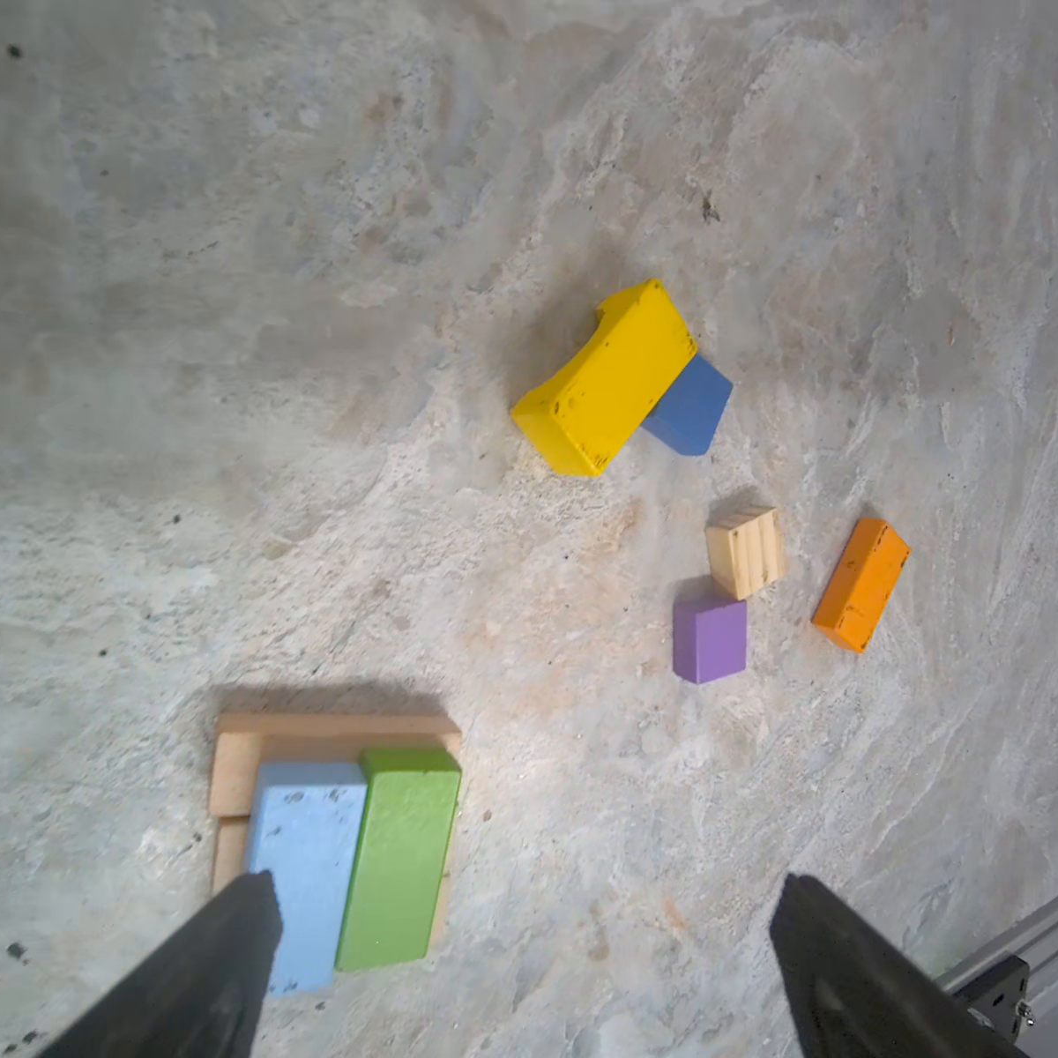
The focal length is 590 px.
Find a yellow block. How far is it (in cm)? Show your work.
Pixel: (584, 413)
Endpoints: (578, 352), (650, 412)
Size in the image = √((650 − 578)² + (412 − 352)²) = 94 px
Actual size ≈ 3.2 cm
Depth = focal length × actual size / size in the image = 590 × 3.2 / 94 = 20.1 cm
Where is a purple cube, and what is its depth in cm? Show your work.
Pixel: (708, 619)
Endpoints: (710, 597), (710, 681)
Size in the image = 681 − 597 = 84 px
Actual size ≈ 3.4 cm
Depth = focal length × actual size / size in the image = 590 × 3.4 / 84 = 23.9 cm
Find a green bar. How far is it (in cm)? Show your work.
Pixel: (402, 839)
Endpoints: (356, 855), (444, 866)
Size in the image = √((444 − 356)² + (866 − 855)²) = 89 px
Actual size ≈ 2.8 cm
Depth = focal length × actual size / size in the image = 590 × 2.8 / 89 = 18.6 cm
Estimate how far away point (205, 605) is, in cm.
17.3
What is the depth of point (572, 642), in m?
0.23
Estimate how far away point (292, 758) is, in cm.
17.6
